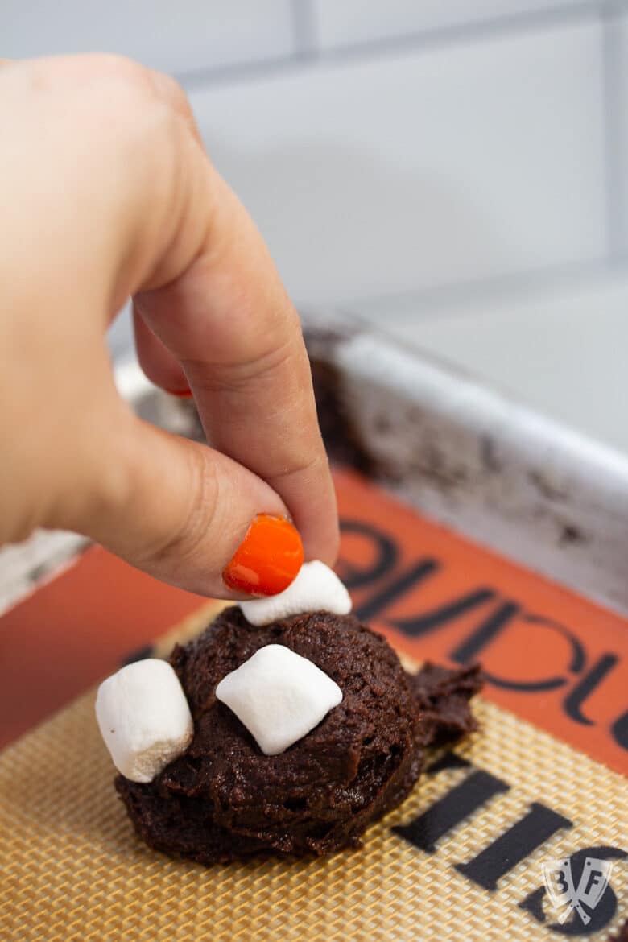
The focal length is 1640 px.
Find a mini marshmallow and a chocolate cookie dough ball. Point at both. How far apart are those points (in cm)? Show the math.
Mini marshmallow: pixel (278, 696), depth ~ 19.9 cm
Chocolate cookie dough ball: pixel (311, 768), depth ~ 20.1 cm
Difference in the image plane ~ 1.0 cm
Depth difference = 20.1 - 19.9 = 0.2 cm
Distance = sqrt(difference in the image plane**2 + depth difference**2) = sqrt(1.0**2 + 0.2**2) = 1.0 cm
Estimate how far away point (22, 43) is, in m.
0.29
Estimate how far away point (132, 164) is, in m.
0.17
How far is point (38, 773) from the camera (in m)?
0.23
